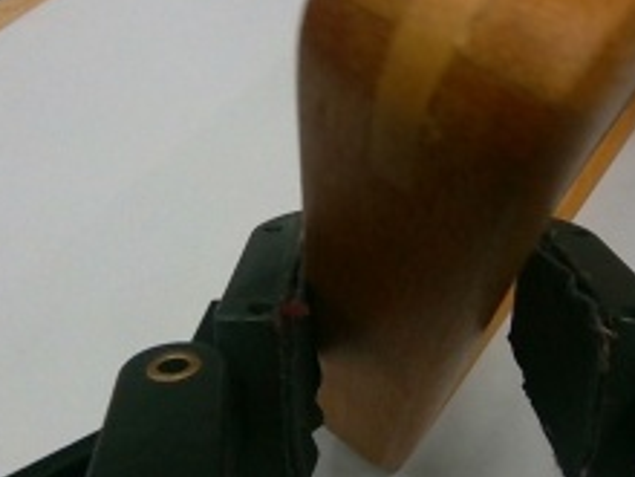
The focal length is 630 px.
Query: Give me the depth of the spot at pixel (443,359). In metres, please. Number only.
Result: 0.082
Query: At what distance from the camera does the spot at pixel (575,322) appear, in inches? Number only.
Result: 3.1
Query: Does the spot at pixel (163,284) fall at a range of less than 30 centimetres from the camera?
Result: yes
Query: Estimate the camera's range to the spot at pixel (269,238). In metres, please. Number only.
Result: 0.097
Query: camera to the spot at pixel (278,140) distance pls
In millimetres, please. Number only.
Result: 225
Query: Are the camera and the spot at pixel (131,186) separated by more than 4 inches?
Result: yes
